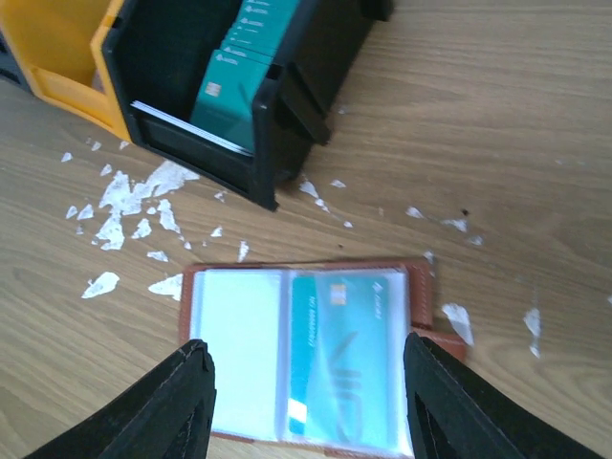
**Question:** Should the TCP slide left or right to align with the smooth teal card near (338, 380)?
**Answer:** right

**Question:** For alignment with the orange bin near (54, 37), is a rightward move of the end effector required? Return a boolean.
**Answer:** false

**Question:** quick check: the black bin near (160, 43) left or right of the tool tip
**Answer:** left

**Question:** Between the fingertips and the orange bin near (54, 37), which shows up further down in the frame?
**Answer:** the fingertips

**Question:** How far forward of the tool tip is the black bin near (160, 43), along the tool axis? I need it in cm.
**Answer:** 18.7 cm

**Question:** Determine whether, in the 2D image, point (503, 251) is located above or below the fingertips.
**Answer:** above

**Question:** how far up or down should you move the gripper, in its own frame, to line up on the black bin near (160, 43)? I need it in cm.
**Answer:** up: 7.4 cm

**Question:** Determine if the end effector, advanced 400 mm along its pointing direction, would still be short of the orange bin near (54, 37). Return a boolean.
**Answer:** false

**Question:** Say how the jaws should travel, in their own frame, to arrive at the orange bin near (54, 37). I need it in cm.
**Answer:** left: 19.6 cm, up: 7.9 cm, forward: 25.0 cm

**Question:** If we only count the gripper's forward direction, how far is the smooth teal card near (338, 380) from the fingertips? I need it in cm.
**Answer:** 7.1 cm

